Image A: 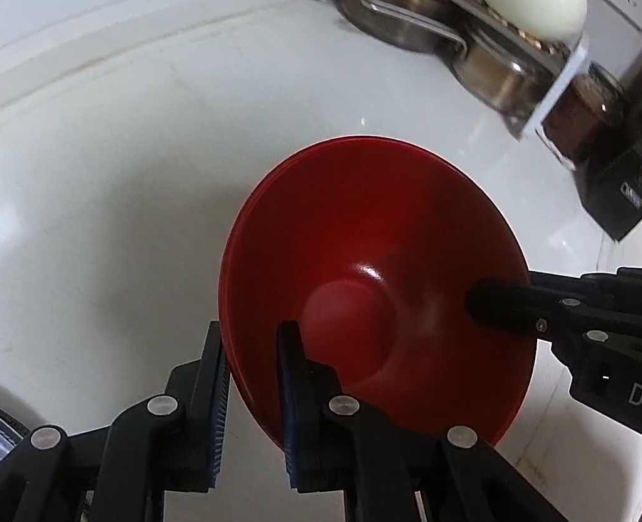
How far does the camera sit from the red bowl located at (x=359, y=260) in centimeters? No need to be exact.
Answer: ~16 cm
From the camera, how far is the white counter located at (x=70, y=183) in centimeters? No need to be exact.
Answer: ~25 cm
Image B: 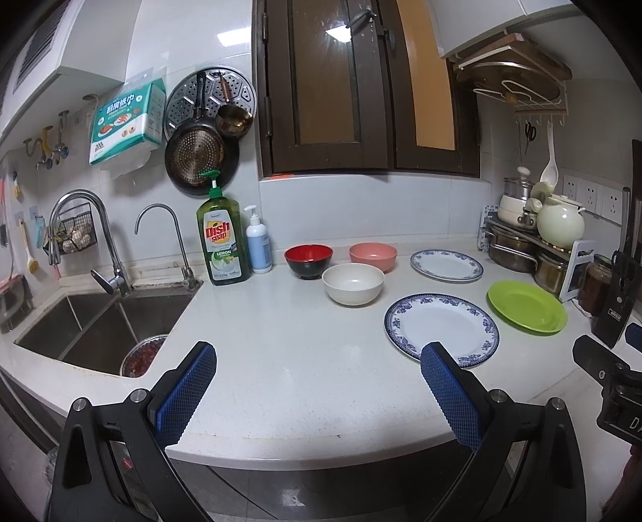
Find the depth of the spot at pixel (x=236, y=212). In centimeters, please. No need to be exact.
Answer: ~54 cm
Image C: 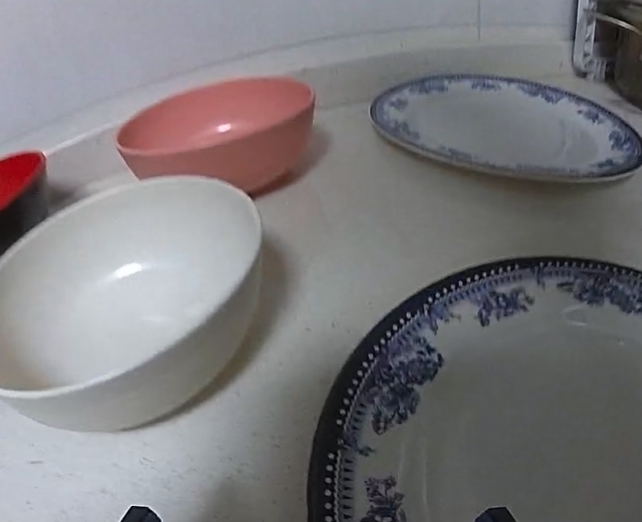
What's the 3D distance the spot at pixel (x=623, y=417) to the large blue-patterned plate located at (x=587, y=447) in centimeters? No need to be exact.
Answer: ~2 cm
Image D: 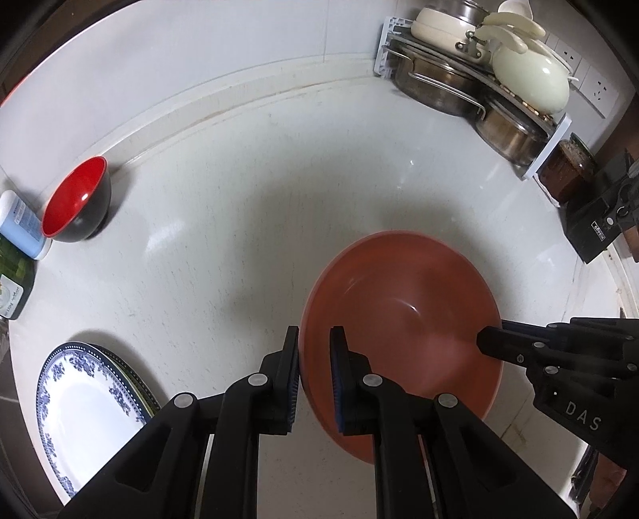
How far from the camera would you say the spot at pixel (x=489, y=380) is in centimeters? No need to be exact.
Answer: ~11 cm
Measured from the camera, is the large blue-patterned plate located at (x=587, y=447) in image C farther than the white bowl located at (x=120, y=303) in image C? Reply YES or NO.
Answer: NO
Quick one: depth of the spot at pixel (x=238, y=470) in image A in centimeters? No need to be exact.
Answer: ~20 cm
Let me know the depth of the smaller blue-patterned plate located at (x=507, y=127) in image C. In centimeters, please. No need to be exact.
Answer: ~36 cm
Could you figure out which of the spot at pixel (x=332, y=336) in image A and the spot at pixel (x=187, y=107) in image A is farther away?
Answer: the spot at pixel (x=187, y=107) in image A
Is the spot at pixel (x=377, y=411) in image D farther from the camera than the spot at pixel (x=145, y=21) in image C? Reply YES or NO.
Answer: NO
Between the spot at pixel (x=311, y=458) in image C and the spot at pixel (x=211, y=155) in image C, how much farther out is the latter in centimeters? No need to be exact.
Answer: ~12 cm
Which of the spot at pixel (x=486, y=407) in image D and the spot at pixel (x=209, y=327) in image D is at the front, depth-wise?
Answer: the spot at pixel (x=486, y=407) in image D
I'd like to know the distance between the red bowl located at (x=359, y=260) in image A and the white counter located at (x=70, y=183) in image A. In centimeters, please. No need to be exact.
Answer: ~23 cm
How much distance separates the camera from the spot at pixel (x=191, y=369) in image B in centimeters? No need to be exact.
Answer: ~8 cm
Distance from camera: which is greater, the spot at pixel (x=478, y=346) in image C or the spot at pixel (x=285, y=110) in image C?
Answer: the spot at pixel (x=285, y=110) in image C
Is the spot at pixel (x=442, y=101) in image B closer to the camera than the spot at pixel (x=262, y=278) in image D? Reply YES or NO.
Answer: NO
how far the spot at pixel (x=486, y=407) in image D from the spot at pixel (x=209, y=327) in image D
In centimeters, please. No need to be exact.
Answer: ~20 cm
